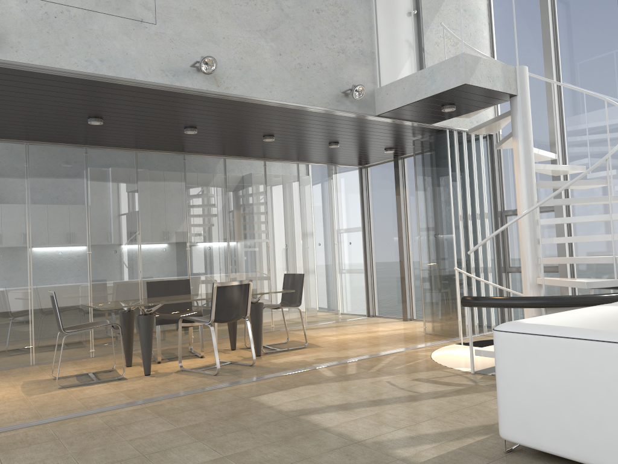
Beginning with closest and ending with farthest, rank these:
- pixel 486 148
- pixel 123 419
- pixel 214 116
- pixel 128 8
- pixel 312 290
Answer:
pixel 123 419 < pixel 128 8 < pixel 214 116 < pixel 486 148 < pixel 312 290

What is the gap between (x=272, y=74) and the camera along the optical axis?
210 inches

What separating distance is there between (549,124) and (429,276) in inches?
95.9

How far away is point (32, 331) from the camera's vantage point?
21.1 feet

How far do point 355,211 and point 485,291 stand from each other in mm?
2979

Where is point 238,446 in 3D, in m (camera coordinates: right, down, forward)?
(-0.43, 1.31, 3.27)

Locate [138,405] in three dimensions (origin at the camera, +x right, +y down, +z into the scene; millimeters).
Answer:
(-1388, 1408, 4357)

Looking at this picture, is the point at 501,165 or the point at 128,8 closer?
the point at 128,8

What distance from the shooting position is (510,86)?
18.1 ft

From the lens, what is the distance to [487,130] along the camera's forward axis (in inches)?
255

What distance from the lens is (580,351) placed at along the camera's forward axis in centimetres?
255

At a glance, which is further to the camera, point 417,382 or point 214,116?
point 214,116

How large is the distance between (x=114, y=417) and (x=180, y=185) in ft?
13.5

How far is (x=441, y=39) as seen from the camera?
6.86m

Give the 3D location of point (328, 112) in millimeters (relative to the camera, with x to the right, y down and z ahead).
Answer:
(214, -1298, 5826)

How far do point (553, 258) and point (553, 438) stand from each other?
2999mm

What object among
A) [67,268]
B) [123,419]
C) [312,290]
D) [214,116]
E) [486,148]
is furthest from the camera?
[312,290]

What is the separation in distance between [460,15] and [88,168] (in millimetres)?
4795

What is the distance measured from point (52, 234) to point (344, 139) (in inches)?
154

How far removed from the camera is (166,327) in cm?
735

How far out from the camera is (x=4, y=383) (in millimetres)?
5470

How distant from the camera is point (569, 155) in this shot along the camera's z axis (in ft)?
21.7

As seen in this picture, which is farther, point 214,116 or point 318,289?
point 318,289
